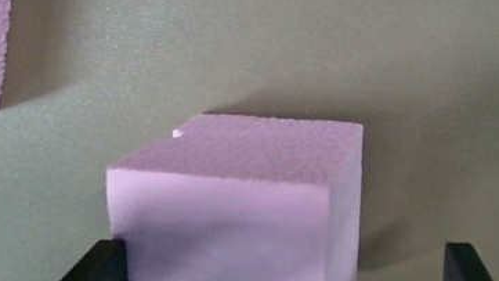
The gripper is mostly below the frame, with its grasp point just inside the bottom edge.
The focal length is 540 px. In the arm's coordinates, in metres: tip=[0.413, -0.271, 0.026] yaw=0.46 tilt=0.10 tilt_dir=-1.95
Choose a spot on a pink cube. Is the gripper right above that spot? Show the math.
Pink cube: pixel (232, 267)
Where the gripper would land: (287, 269)
Offset right in the picture ≈ -0.011 m
Offset up in the picture ≈ 0.014 m
Picture right, in the arm's axes = (cos(yaw), sin(yaw)) = (cos(0.46), sin(0.46)) = (0.896, 0.444)
Picture up, in the arm's axes = (-sin(yaw), cos(yaw)) = (-0.444, 0.896)
Move = offset right · picture right + offset up · picture up = -0.011 · (0.896, 0.444) + 0.014 · (-0.444, 0.896) = (-0.016, 0.008) m
Target = tip + move = (0.413, -0.271) + (-0.016, 0.008) = (0.397, -0.263) m
Length of the move = √((-0.016)² + 0.008²) = 0.018 m
Lined up (within 0.02 m)? 0.018 < 0.02, so yes
